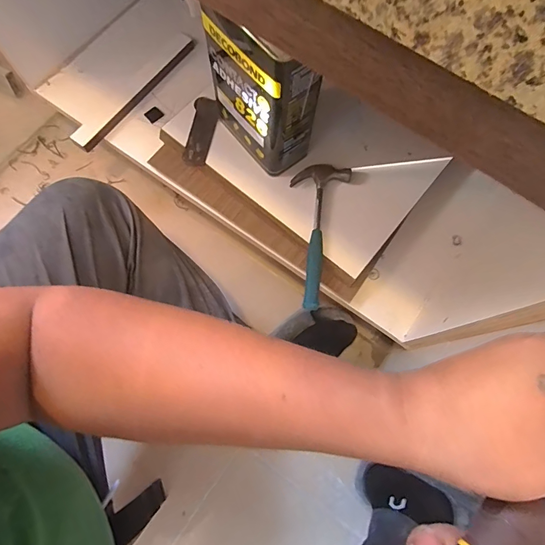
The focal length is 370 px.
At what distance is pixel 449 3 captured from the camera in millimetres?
146

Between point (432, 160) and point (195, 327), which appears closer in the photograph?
point (195, 327)

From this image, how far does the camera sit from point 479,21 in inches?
5.70

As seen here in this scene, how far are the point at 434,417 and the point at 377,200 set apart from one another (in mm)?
527

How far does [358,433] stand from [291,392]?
38 mm

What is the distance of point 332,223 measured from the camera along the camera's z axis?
0.64 m

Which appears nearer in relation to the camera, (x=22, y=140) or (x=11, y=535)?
(x=11, y=535)

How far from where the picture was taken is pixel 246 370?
20.3 centimetres

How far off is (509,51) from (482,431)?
157 millimetres

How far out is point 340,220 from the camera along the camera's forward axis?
64.2cm

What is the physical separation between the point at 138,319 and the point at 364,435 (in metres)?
0.14

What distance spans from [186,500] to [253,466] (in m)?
0.13

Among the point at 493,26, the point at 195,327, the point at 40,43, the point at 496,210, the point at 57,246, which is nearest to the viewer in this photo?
the point at 493,26

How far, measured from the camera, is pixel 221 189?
0.67m

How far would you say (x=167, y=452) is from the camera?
69.9 centimetres

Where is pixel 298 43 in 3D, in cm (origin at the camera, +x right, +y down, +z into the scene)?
(1.8, -15.2, 24.9)

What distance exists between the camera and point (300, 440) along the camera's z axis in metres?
0.19

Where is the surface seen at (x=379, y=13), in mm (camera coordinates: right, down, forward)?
(48, -115, 166)

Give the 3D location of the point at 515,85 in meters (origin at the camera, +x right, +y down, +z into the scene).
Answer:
(0.101, -0.078, 0.155)

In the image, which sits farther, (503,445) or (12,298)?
(12,298)

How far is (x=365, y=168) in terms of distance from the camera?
669 millimetres

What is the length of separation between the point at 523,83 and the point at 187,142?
1.973 feet

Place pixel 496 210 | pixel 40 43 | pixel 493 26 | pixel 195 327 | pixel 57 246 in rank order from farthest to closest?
1. pixel 40 43
2. pixel 496 210
3. pixel 57 246
4. pixel 195 327
5. pixel 493 26
